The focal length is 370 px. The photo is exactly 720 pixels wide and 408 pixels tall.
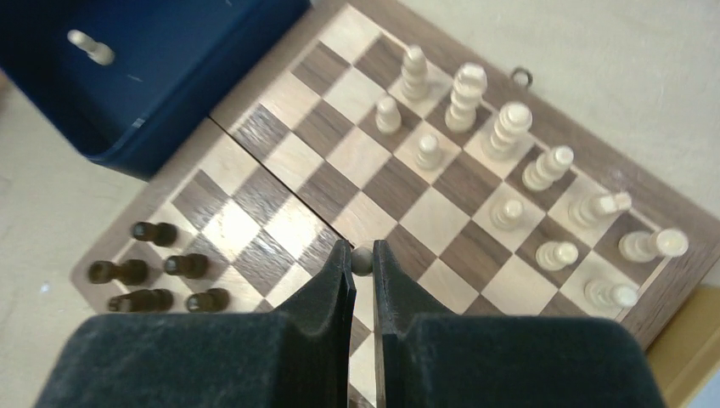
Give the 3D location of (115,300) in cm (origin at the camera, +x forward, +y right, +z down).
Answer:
(21.6, -14.8, 5.3)

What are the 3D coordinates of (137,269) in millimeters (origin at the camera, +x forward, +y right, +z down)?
(230, -145, 37)

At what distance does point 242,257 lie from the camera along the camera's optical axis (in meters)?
0.230

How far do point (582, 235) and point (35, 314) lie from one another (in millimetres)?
378

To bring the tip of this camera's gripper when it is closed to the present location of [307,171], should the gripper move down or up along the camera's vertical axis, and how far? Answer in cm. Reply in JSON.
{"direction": "up", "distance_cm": 4.0}

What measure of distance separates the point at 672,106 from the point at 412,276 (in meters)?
0.203

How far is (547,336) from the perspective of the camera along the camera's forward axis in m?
0.033

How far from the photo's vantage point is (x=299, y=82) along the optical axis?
24.6 cm

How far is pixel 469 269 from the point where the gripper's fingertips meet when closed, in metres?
0.088

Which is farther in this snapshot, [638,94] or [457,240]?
[638,94]

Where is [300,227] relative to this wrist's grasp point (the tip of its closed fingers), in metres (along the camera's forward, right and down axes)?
(0.078, -0.040, -0.004)

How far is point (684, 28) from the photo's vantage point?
0.804 feet

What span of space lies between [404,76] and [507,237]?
110 mm

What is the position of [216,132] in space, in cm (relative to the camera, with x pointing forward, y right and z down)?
(24.7, -10.1, -5.2)

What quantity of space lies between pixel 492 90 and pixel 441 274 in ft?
0.386

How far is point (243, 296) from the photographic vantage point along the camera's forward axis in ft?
0.739

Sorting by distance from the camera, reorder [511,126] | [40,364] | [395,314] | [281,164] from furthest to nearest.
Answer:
[40,364] > [281,164] > [511,126] > [395,314]

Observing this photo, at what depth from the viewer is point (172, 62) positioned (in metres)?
0.291

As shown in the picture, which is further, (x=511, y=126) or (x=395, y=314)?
(x=511, y=126)

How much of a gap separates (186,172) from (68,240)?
12.1cm

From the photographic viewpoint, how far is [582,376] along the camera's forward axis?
0.101 feet

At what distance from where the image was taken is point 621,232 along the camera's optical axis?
0.204 meters

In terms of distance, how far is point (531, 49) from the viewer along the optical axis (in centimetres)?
25.6

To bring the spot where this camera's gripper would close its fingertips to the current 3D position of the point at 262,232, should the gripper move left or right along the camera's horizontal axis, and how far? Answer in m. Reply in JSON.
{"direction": "left", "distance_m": 0.064}

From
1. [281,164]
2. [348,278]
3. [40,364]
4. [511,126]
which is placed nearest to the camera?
[348,278]

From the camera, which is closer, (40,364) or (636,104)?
(636,104)

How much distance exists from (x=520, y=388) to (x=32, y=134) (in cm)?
40.0
